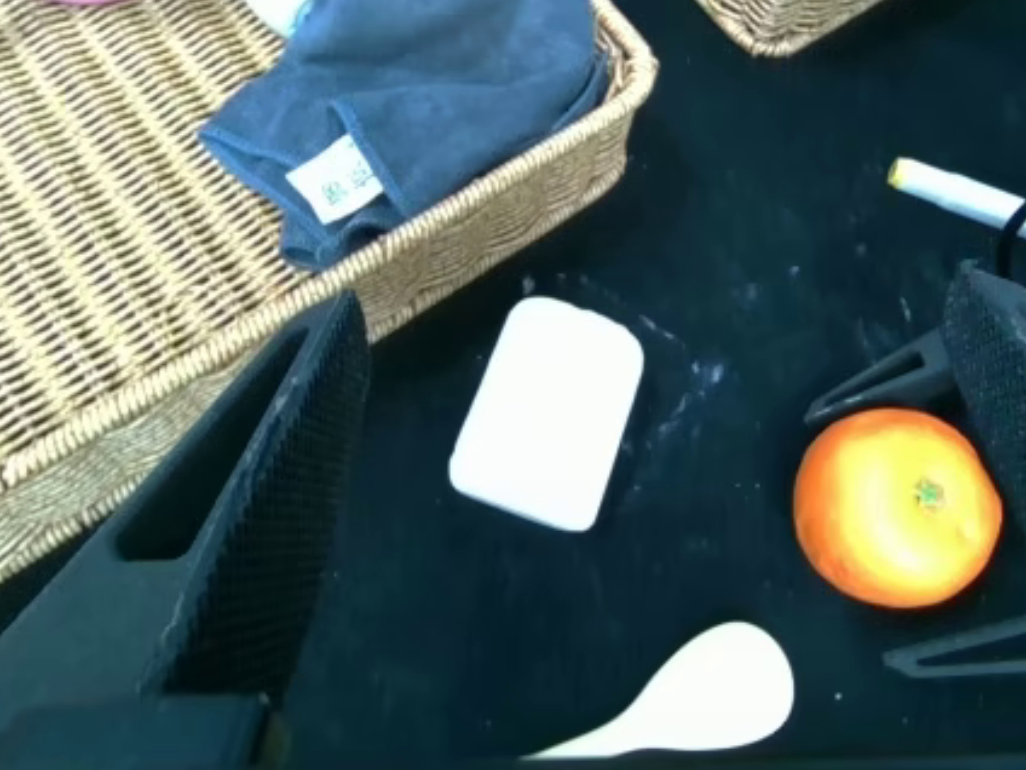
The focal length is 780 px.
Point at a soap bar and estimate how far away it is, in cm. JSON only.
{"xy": [540, 439], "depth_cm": 30.1}
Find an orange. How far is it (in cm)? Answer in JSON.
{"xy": [901, 514], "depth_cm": 27.7}
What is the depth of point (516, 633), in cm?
29.2
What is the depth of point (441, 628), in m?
0.29
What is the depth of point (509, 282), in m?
0.35
